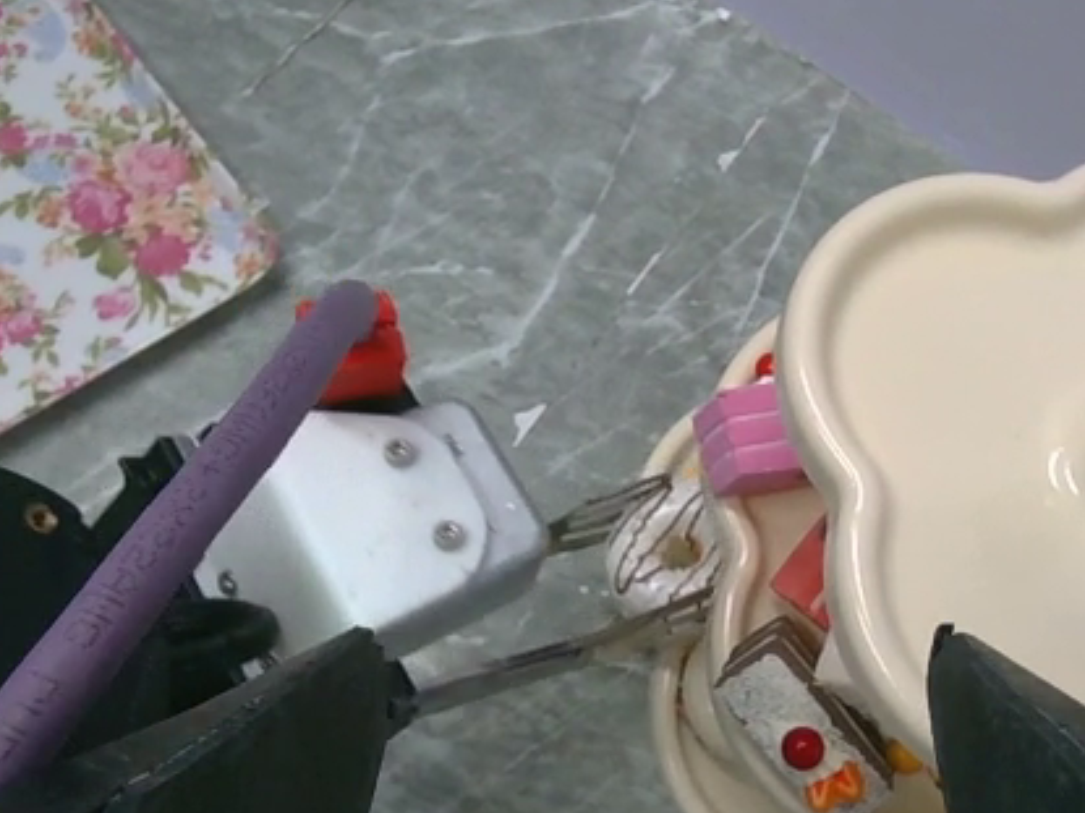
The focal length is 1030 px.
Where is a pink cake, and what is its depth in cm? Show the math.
Location: (749, 440)
Endpoints: (730, 387), (760, 493)
Size in the image = sqrt((760 - 730)^2 + (493 - 387)^2) = 110 px
True size: about 3.9 cm
Distance from the camera = focal length * true size / size in the image = 1030 * 3.9 / 110 = 36.5 cm
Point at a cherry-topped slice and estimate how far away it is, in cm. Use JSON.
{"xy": [796, 717], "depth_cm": 33.0}
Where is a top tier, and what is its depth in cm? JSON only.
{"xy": [1065, 482], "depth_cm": 28.5}
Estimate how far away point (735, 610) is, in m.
0.369
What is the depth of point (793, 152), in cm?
59.1
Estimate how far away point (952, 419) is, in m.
0.288
